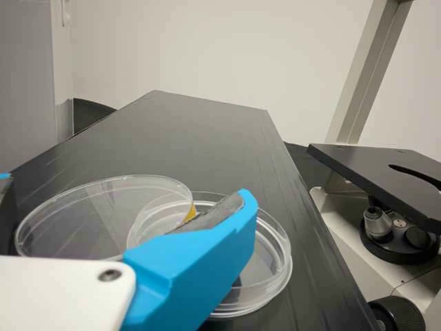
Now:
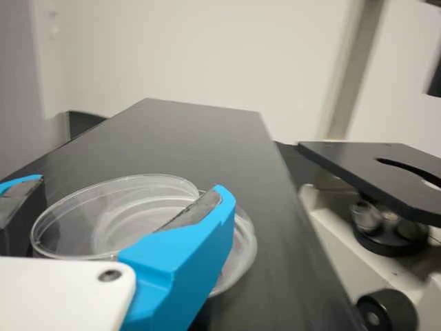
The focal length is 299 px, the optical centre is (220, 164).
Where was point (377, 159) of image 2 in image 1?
[390, 165]
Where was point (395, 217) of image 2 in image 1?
[404, 224]
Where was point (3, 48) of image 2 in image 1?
[16, 33]
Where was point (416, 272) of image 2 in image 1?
[424, 280]
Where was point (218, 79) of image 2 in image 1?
[226, 75]
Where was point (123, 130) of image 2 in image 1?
[133, 123]
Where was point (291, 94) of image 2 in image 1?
[299, 94]
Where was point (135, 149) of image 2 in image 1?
[146, 143]
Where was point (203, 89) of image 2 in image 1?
[210, 84]
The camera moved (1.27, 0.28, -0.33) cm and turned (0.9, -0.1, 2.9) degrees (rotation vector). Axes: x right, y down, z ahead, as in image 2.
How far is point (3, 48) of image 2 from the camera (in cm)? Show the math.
Match in image 1: (16, 33)
Lens distortion: small
Without the rotation = (16, 33) rotated by (-0.9, 0.1, -2.9) degrees = (12, 49)
Parallax in x = 12 − 3 = 9 px, too small to triangulate
Depth ≈ 32.5 cm
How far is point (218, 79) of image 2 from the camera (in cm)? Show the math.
Match in image 1: (226, 75)
Lens distortion: small
Without the rotation = (226, 75) rotated by (-0.9, 0.1, -2.9) degrees = (222, 80)
Parallax in x = 222 − 218 = 4 px, too small to triangulate
Depth ≈ 101.6 cm
